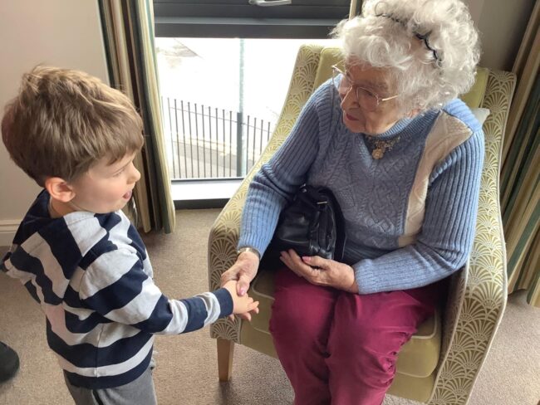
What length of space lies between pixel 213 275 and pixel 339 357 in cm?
38

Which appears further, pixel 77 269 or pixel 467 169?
pixel 467 169

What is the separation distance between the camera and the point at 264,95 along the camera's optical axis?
7.88 ft

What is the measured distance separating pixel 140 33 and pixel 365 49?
914 mm

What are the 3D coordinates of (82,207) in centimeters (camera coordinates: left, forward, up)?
(32, 85, -1)

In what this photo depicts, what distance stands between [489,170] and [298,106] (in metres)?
0.60

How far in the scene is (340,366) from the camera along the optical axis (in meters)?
1.14

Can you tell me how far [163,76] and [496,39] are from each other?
54.5 inches

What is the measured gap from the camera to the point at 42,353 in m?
1.61

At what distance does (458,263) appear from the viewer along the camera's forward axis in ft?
3.81

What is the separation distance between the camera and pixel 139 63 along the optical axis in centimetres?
174

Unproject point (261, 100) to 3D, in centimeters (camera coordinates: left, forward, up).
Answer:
(4, 240, 49)

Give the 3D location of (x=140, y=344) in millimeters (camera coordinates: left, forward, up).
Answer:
(253, 980, -279)

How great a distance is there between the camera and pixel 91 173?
0.82 m

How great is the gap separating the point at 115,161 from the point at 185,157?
168 cm

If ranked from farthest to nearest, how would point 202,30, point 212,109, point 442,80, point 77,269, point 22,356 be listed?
point 212,109
point 202,30
point 22,356
point 442,80
point 77,269

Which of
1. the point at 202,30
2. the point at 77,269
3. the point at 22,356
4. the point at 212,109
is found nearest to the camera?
the point at 77,269

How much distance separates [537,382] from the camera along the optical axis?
1614 mm

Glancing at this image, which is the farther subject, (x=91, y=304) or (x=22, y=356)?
(x=22, y=356)

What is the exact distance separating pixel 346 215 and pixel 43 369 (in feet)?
3.49

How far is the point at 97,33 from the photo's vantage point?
1.68 m

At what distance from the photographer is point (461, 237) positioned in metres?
1.15

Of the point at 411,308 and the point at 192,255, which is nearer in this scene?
the point at 411,308
